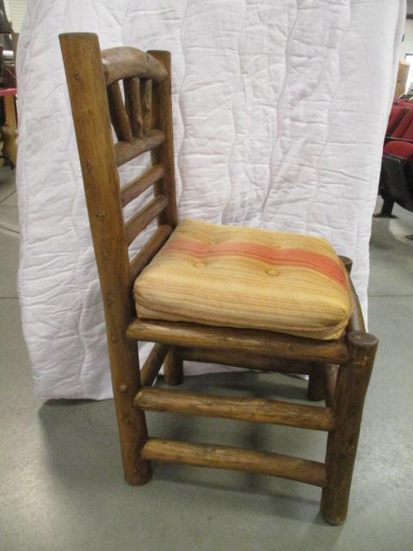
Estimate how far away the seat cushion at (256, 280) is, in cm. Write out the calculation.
Endpoints: (136, 278), (352, 304)
Actual span ≈ 31.8 cm
Span in the image = √((352 - 136)² + (304 - 278)²) = 218 px
Focal length ≈ 430 px
Depth = focal length · actual span / span in the image = 430 · 31.8 / 218 = 62.7 cm
